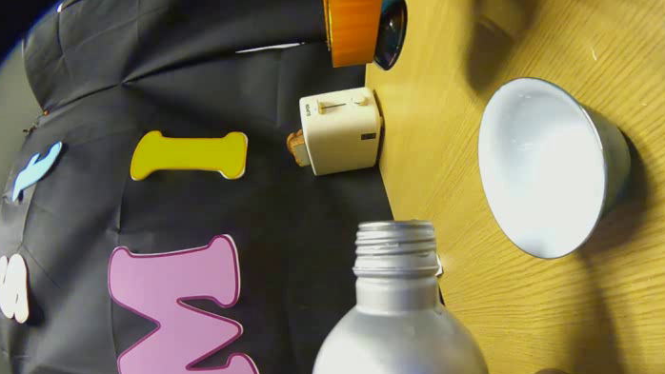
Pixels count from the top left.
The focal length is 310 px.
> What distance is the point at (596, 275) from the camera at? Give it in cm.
~12.0 cm
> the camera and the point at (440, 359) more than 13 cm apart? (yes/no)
No
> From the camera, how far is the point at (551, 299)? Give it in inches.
~6.5 in
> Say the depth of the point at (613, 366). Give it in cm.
~9.0 cm
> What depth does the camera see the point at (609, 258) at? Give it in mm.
~110 mm
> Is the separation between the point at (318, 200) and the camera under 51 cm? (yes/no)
No
